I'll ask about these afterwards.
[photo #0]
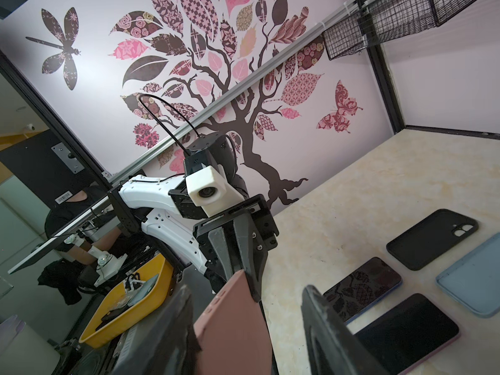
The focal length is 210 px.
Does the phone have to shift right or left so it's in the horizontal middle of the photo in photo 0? Left
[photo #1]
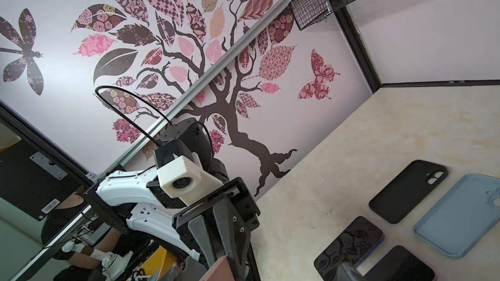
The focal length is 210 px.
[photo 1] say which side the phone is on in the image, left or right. Right
